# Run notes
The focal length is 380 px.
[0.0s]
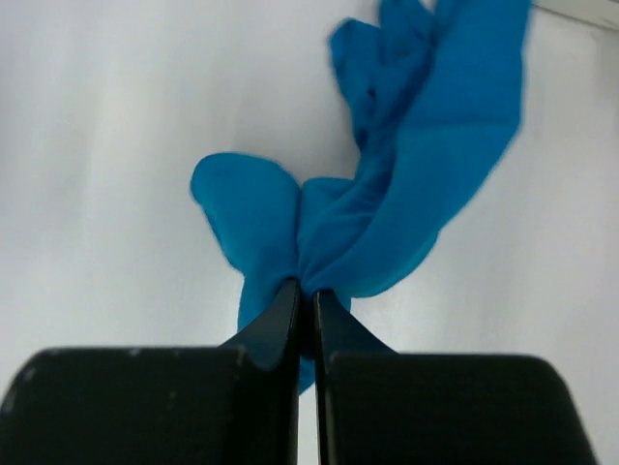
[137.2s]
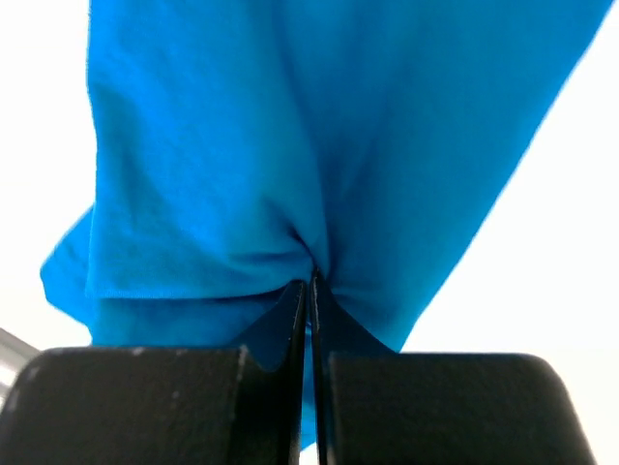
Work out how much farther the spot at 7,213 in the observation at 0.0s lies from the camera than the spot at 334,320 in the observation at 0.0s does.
22.7 centimeters.
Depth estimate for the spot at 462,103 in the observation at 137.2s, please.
11.9 centimeters.
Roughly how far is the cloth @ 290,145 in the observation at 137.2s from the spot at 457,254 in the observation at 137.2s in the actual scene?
7.5 centimeters.
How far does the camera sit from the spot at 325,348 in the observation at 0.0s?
7.8 centimeters.
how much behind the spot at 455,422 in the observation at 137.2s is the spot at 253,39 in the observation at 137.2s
8.3 centimeters.
